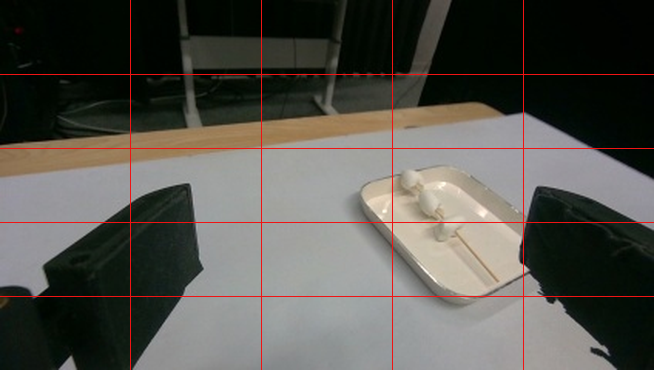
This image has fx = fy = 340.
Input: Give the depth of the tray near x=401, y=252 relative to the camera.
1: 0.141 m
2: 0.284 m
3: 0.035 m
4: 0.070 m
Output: 2
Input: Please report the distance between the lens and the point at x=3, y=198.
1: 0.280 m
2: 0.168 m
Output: 1
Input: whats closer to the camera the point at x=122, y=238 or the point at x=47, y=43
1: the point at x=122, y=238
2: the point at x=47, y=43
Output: 1
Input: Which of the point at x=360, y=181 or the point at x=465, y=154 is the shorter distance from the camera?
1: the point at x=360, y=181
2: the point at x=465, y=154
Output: 1
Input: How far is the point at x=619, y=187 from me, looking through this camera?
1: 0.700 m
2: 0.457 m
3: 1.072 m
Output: 2
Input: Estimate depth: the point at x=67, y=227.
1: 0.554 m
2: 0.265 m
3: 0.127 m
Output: 2
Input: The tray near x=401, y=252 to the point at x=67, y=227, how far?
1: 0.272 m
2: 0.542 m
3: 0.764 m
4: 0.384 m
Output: 1
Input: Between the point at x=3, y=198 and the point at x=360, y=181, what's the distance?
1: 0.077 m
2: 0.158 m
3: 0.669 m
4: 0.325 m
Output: 4
